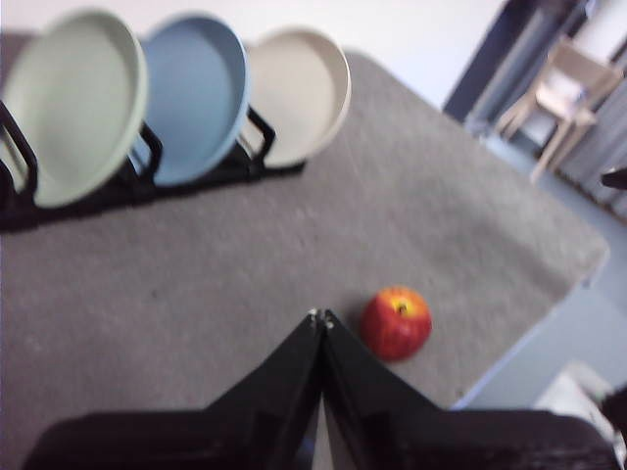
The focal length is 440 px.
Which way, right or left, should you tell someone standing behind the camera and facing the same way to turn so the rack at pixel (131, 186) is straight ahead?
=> Left
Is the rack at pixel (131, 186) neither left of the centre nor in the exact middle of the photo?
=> No
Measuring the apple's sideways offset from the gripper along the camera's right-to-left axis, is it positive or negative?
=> Negative
